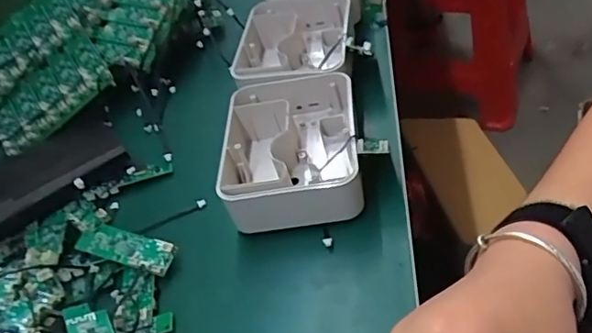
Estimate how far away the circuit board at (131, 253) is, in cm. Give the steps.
Endpoints: (81, 233), (172, 261)
Real size ~ 6.7 cm
Size in pixels = sqrt((172 - 81)**2 + (261 - 233)**2) = 95 px
Focal length ~ 530 px
Depth = focal length * real size / size in pixels = 530 * 6.7 / 95 = 37.4 cm
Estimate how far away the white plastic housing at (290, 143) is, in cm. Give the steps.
Endpoints: (290, 78), (290, 228)
Real size ~ 11.6 cm
Size in pixels = 228 - 78 = 150 px
Depth = focal length * real size / size in pixels = 530 * 11.6 / 150 = 41.0 cm
